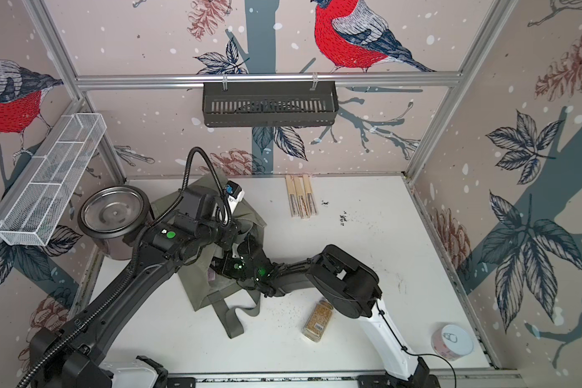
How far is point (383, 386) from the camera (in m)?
0.75
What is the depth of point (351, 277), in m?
0.61
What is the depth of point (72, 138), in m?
0.91
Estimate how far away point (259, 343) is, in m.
0.84
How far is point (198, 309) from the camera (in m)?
0.87
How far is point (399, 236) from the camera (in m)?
1.05
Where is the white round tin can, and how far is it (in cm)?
(449, 342), 77.4 cm
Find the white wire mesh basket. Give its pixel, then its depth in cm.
(63, 162), 84.5 cm
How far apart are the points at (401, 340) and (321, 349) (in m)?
0.25
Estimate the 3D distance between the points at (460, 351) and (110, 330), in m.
0.82
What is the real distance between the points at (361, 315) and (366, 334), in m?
0.09
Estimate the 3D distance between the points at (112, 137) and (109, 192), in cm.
28.3
